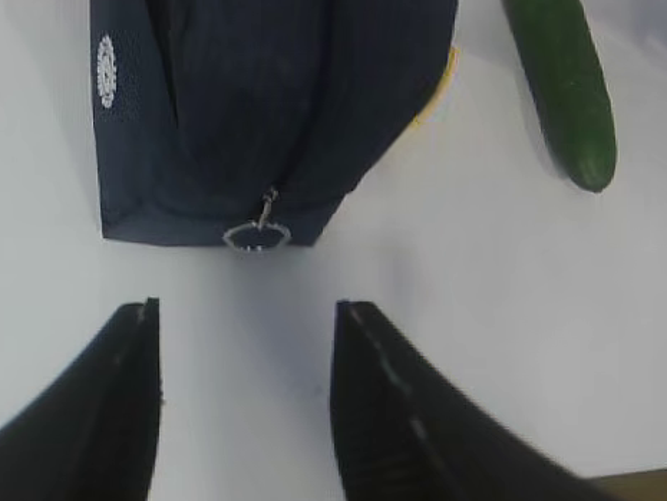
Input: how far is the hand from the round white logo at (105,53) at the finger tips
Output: The straight-line distance between the gripper tips and the round white logo at (105,53) is 9.4 in.
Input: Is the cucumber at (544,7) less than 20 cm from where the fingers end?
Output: No
